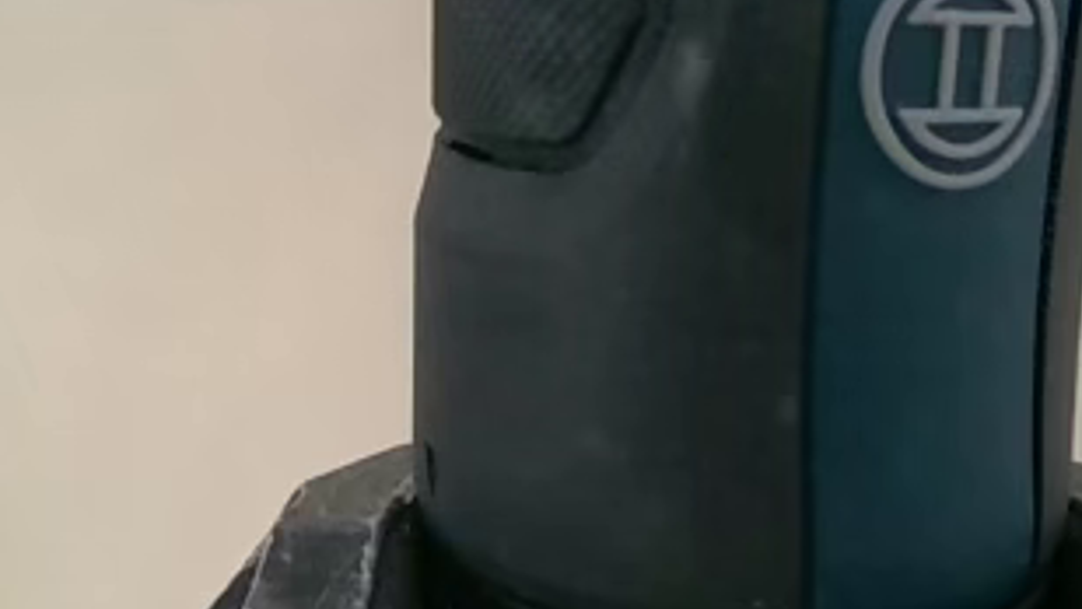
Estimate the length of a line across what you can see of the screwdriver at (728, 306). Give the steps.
Physical span ≈ 3.5 cm
Edge pixels: (419, 297), (1080, 318)
Span in the image = sqrt((1080 - 419)^2 + (318 - 297)^2) = 661 px
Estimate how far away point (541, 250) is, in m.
0.07
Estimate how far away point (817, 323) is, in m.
0.07
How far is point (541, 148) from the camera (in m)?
0.07
